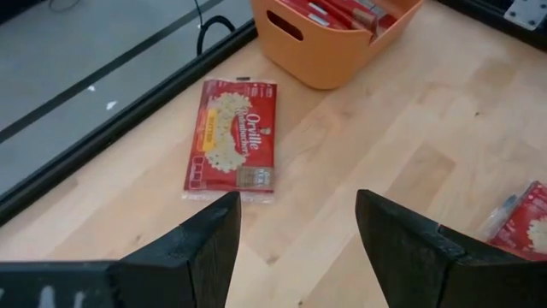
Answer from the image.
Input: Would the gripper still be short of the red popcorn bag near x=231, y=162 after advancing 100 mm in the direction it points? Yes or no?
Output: Yes.
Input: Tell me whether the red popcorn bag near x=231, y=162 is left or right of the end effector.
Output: Left.
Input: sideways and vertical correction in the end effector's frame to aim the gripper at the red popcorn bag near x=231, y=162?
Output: 64 mm left and 64 mm down.
